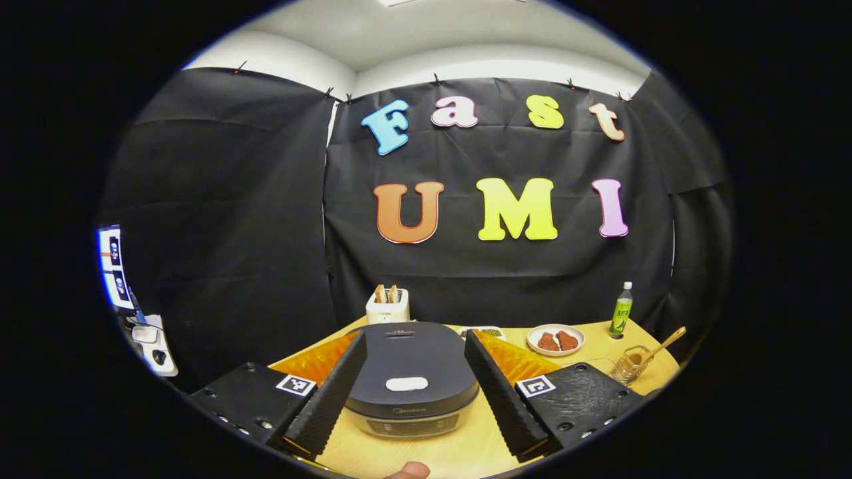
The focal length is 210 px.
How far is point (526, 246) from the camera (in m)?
0.804
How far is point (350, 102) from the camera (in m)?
0.972
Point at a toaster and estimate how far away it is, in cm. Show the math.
Pixel: (388, 306)
Opposite edges: (365, 307), (408, 304)
Size in pixels = √((408 - 365)² + (307 - 304)²) = 43 px
Real size ≈ 12.0 cm
Distance from the camera = focal length · real size / size in pixels = 210 · 12.0 / 43 = 58.6 cm
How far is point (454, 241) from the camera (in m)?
0.869
